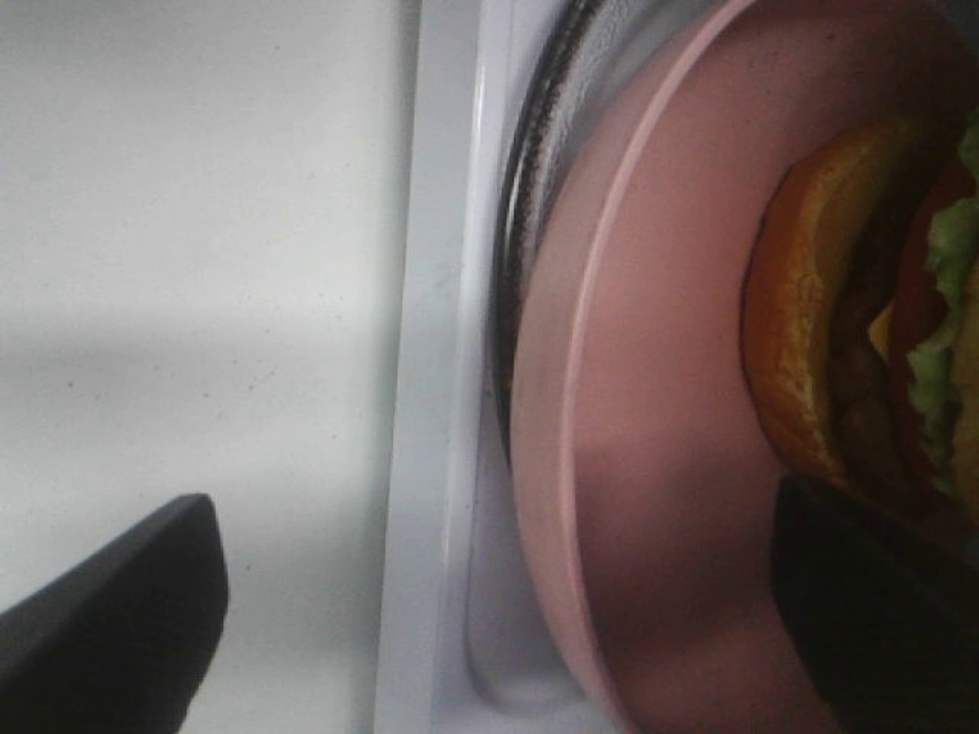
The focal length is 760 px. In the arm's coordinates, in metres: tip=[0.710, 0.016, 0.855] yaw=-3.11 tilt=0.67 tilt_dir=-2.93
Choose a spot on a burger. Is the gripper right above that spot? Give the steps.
Burger: at (872, 321)
Spot straight below the gripper: (262, 394)
Offset right in the picture ≈ 0.106 m
Offset up in the picture ≈ 0.021 m
Picture right, in the arm's axes = (cos(yaw), sin(yaw)) = (cos(-3.11), sin(-3.11)) = (-1.000, -0.032)
Picture up, in the arm's axes = (-sin(yaw), cos(yaw)) = (0.032, -1.000)
Move = offset right × picture right + offset up × picture up = 0.106 × (-1.000, -0.032) + 0.021 × (0.032, -1.000) = (-0.105, -0.024) m
New position = tip + move = (0.710, 0.016) + (-0.105, -0.024) = (0.605, -0.008) m
Length of the move = √((-0.105)² + (-0.024)²) = 0.108 m
Lined up (within 0.02 m)? 0.108 ≥ 0.02, so no
